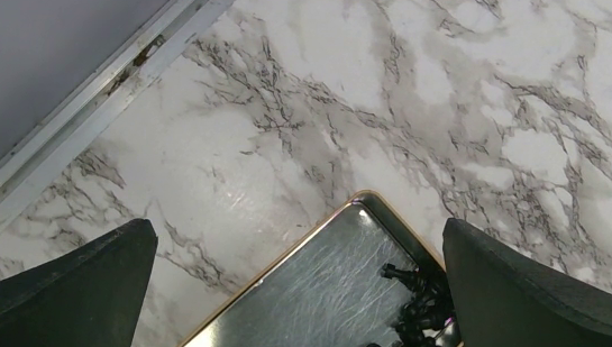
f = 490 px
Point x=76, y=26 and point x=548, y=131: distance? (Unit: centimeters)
Looks like 36.8 cm.
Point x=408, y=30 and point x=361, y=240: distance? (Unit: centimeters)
Looks like 17.5 cm.
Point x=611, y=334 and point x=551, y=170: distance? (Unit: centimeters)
Looks like 35.0 cm.
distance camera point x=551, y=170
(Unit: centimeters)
Looks like 37.8 cm.
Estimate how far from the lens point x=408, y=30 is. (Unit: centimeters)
About 39.3 cm from the camera.
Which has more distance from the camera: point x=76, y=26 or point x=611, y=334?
My answer is point x=76, y=26.
